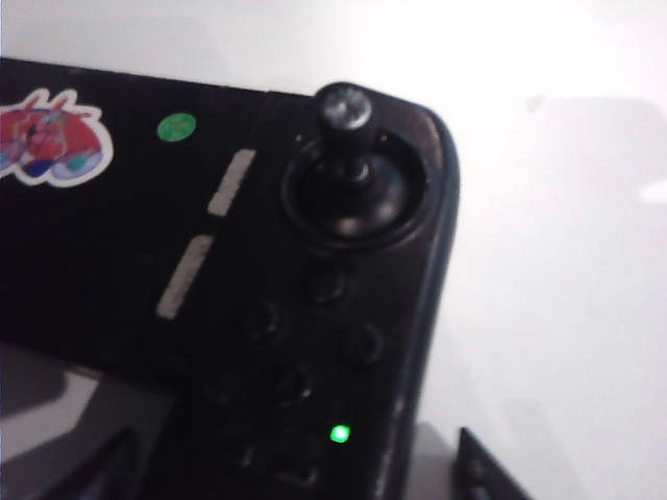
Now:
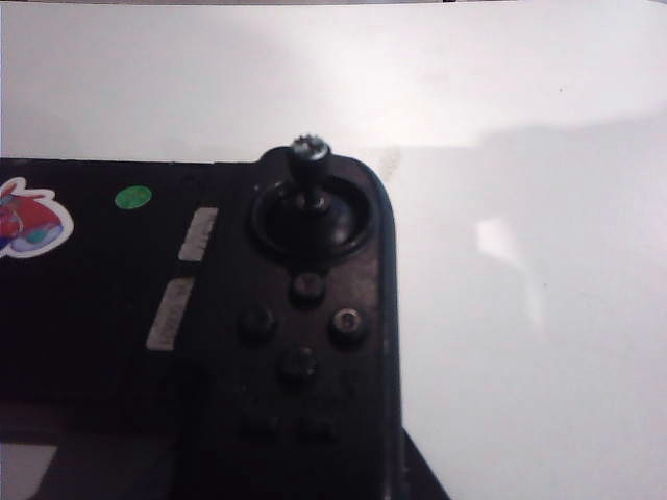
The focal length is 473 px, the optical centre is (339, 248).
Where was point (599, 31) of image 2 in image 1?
out of view
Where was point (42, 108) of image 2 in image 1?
out of view
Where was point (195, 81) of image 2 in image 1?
out of view
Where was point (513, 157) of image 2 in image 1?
out of view
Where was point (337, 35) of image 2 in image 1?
out of view
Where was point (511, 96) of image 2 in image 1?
out of view
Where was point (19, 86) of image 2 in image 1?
out of view
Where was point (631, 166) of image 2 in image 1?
out of view
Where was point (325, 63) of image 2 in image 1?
out of view
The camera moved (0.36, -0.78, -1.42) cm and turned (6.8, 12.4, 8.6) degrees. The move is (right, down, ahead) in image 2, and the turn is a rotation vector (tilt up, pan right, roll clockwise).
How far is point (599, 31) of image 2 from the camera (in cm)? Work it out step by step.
Match in image 1: out of view, so can't triangulate
Depth ≈ 23.9 cm
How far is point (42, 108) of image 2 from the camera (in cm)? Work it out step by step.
Match in image 1: out of view, so can't triangulate
Depth ≈ 20.7 cm
